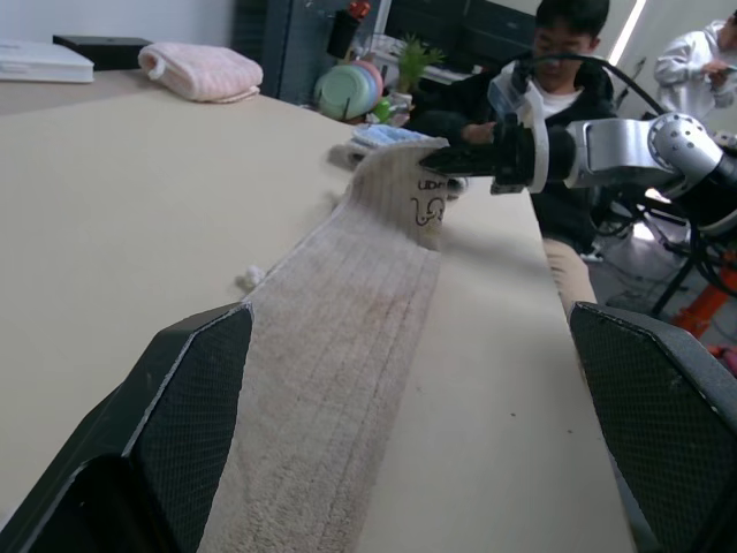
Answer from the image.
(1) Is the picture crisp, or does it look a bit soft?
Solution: A bit soft and grainy
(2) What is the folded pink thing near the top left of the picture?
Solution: It is a folded pink towel.
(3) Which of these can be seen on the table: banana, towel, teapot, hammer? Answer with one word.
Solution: Towel
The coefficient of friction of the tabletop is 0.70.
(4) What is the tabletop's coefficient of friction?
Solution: The tabletop's coefficient of friction is 0.70.
(5) In terms of distance to the camera, which is greater: pixel (445, 180) or the table located at (498, 334)?
Solution: pixel (445, 180)
